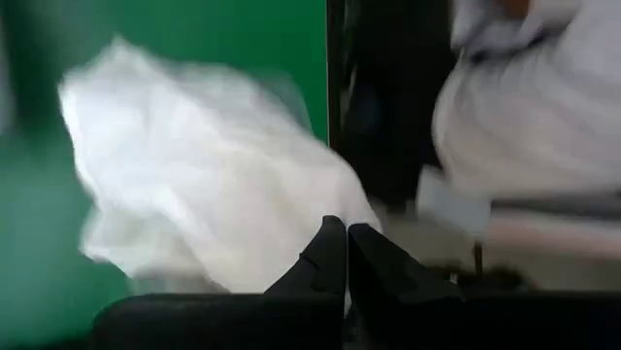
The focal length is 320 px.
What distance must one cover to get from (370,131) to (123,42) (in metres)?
0.40

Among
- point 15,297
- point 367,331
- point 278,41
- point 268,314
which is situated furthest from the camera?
point 278,41

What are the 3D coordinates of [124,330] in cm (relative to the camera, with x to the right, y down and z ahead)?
(-2.2, 1.8, 3.6)

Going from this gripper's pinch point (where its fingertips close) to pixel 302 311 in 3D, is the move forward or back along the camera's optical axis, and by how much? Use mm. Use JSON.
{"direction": "back", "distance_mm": 74}

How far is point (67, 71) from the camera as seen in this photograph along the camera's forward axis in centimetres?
35.8

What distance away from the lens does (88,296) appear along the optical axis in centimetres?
35.6

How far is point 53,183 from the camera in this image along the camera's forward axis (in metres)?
0.35

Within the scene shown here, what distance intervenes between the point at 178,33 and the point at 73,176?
22.3 cm

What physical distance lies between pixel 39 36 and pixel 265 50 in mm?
270

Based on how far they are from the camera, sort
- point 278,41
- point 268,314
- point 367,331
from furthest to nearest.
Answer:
point 278,41
point 367,331
point 268,314

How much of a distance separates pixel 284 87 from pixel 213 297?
1.587 feet

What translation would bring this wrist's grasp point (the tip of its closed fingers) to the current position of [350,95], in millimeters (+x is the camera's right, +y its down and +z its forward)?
(56, -164, 446)

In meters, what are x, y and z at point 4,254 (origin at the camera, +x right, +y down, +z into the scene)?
(-0.320, 0.079, 0.323)

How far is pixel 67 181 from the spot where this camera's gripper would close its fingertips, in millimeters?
378

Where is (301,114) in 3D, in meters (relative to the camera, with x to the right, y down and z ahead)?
(-0.019, -0.102, 0.504)

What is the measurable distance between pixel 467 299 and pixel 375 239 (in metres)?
0.05

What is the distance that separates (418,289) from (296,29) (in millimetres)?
522

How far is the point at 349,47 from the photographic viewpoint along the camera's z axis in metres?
0.56

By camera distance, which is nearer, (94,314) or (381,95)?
(94,314)

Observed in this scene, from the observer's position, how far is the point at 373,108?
0.58 metres

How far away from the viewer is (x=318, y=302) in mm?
35

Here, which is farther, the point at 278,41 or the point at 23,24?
the point at 278,41

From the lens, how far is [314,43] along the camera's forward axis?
0.52 metres

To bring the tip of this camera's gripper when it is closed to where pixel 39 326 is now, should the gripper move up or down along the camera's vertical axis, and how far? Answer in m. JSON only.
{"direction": "down", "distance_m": 0.139}

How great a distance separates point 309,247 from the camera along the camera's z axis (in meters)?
0.08

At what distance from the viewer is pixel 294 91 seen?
0.50 meters

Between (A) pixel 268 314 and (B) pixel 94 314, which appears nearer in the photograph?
(A) pixel 268 314
